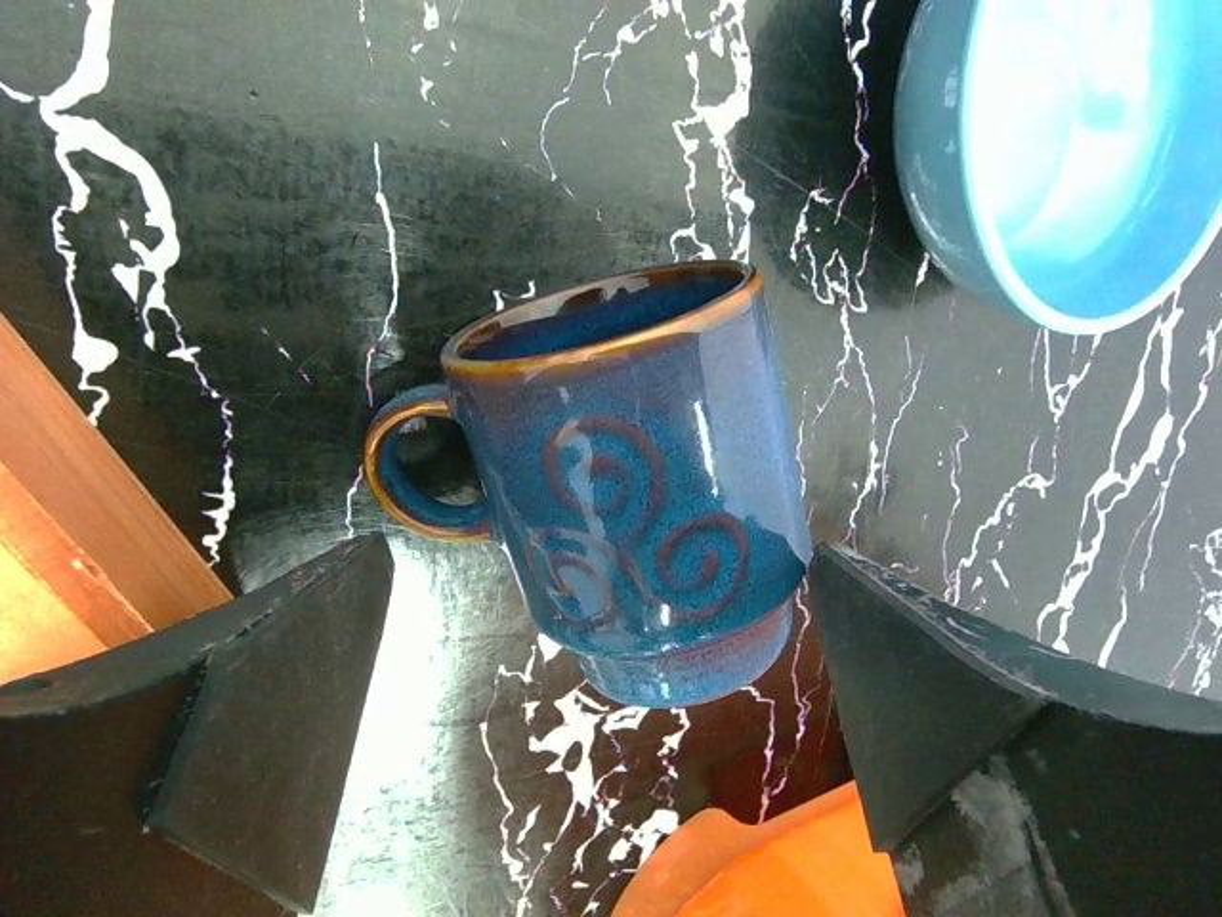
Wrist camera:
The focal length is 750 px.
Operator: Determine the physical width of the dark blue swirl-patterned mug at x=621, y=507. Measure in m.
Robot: approx. 0.077 meters
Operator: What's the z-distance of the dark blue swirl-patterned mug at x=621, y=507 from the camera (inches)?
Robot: approx. 4.9 inches
